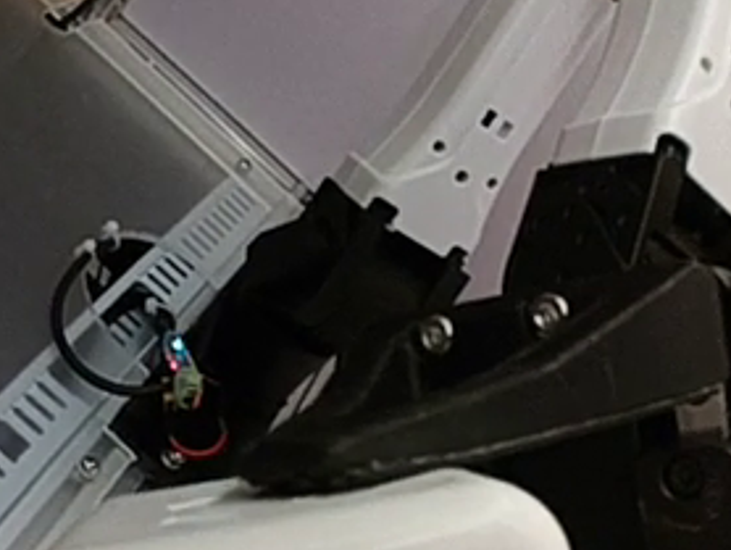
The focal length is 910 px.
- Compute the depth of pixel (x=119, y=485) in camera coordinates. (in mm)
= 417
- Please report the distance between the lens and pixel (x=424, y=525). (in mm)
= 81
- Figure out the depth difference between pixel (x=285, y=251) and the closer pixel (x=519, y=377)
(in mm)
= 322
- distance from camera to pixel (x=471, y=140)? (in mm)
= 413
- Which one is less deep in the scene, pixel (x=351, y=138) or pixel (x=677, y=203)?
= pixel (x=677, y=203)
